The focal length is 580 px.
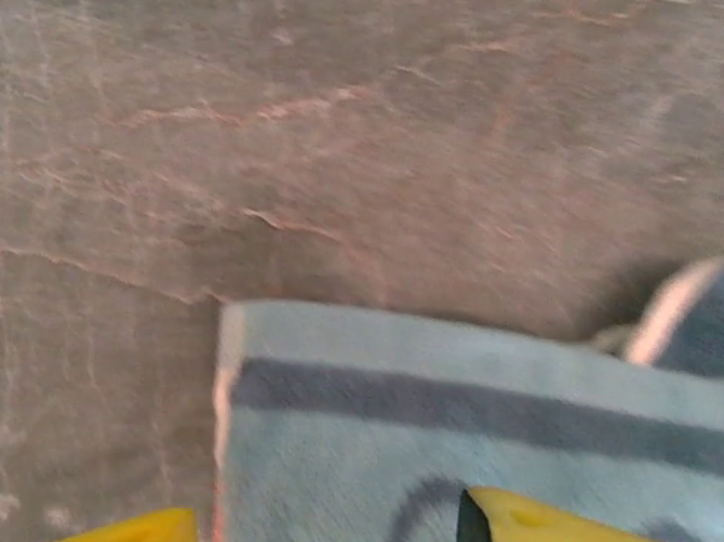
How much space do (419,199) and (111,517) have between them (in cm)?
11.0

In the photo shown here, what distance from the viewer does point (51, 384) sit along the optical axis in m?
0.132

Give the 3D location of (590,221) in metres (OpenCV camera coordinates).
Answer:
(0.059, -0.013, 0.157)

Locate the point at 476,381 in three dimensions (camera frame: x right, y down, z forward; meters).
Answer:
(0.025, 0.025, 0.131)

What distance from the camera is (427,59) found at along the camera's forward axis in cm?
14.6

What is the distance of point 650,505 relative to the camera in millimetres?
123

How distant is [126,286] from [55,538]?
6.5 cm

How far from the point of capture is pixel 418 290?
0.149 m

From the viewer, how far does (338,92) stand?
0.465 feet

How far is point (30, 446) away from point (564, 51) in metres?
0.164

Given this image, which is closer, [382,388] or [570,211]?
[382,388]

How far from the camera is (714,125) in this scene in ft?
0.534

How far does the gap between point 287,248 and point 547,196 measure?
0.223 feet

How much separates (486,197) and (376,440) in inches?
2.63

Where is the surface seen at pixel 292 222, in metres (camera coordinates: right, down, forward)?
(-0.017, -0.012, 0.141)

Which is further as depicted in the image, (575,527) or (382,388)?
(382,388)

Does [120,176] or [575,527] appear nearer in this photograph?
[575,527]

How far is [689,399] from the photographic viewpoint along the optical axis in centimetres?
13.6

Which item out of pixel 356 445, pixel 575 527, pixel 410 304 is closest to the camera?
pixel 575 527

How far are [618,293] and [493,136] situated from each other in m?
0.054

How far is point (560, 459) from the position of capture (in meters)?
0.125

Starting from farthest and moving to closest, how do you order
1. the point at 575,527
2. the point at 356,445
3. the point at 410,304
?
the point at 410,304, the point at 356,445, the point at 575,527

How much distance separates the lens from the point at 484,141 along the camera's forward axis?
0.150m
